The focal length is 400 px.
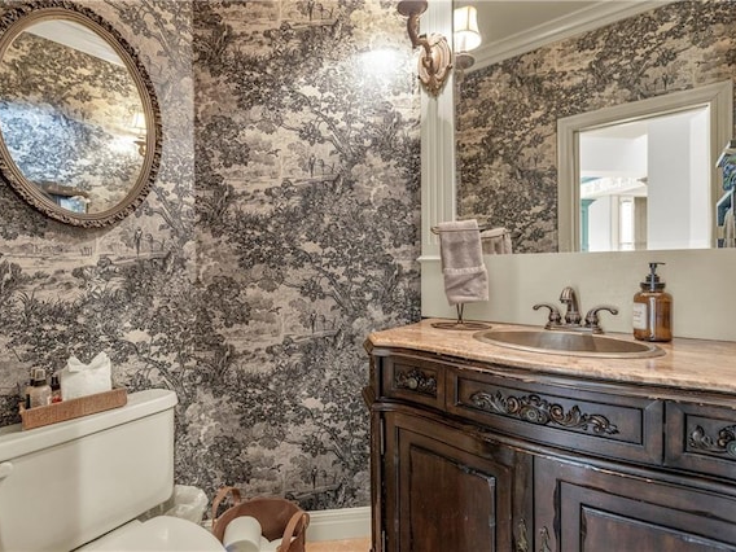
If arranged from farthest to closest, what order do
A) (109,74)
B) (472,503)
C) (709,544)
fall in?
1. (109,74)
2. (472,503)
3. (709,544)

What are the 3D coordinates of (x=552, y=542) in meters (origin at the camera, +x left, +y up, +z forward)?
(-0.39, -0.57, 0.86)

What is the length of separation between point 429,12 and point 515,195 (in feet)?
2.78

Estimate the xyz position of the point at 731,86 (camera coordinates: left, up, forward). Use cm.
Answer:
(-105, 55, 117)

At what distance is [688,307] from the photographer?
1.20 meters

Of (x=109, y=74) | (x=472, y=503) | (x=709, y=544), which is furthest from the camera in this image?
(x=109, y=74)

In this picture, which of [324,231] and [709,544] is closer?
[709,544]

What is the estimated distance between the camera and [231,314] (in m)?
1.71

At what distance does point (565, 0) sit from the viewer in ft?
4.73

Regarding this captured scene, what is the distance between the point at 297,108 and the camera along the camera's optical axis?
170 cm

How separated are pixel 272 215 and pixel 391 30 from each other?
3.10 feet

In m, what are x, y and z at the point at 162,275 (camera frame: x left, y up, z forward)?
(0.80, 0.00, 1.57)

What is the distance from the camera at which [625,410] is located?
0.79 m

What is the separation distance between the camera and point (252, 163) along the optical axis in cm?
170

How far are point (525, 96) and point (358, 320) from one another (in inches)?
43.3

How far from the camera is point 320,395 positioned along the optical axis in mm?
1748

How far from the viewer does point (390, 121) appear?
1.73 meters

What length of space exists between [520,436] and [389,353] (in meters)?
0.41

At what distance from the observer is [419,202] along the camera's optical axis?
1747 millimetres

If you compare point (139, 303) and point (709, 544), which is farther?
point (139, 303)

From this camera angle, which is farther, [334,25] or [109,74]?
[334,25]

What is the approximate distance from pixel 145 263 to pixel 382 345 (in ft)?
3.23

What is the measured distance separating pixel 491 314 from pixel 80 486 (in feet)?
4.72
